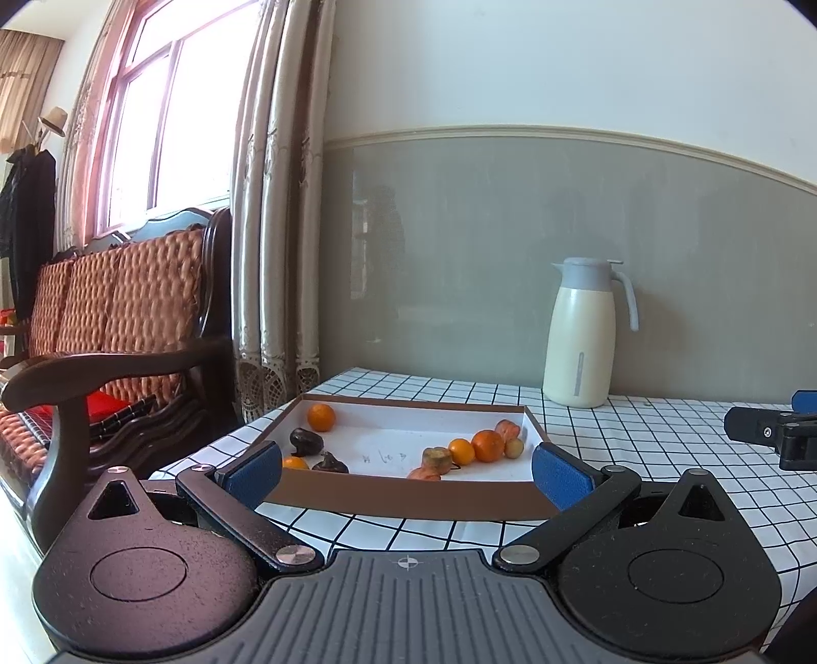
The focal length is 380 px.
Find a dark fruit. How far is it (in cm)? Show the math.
Pixel: (307, 443)
Endpoints: (290, 442), (323, 442)
Apparent size = 323 - 290 = 33 px
Actual size: about 4.1 cm
Distance = focal length * actual size / apparent size = 380 * 4.1 / 33 = 47.2 cm
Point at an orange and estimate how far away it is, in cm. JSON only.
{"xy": [319, 416], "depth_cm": 51.8}
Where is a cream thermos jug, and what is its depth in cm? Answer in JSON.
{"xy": [582, 324], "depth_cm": 63.0}
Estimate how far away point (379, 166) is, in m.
0.825
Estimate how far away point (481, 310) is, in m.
0.813
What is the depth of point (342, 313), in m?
0.912
